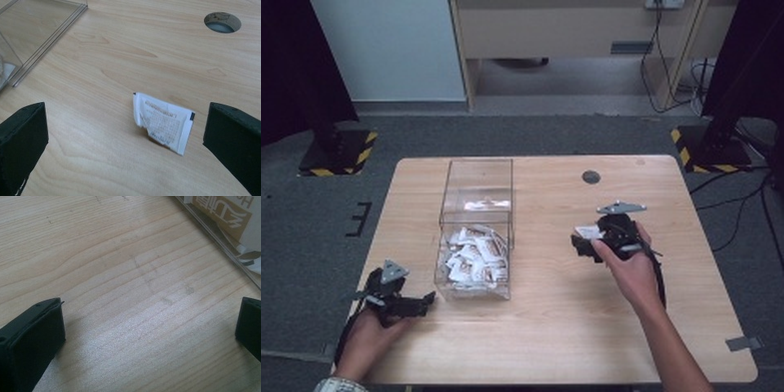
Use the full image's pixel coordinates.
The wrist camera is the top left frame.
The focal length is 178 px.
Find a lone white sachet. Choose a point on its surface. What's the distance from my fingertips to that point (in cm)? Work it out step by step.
Where the fingertips would meet: at (124, 111), depth ≈ 11.2 cm
Lone white sachet: at (162, 123), depth ≈ 17.7 cm
Forward = object depth - fingertip depth = 17.7 - 11.2 = 6.5 cm
Right of the fingertips ≈ 4.4 cm
Down from the fingertips ≈ 1.6 cm
Straight-line distance = √(forward² + right² + down²) = √(6.5² + 4.4² + 1.6²) = 8.0 cm
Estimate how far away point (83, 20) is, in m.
0.29
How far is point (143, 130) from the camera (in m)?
0.18
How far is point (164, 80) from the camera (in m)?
0.21
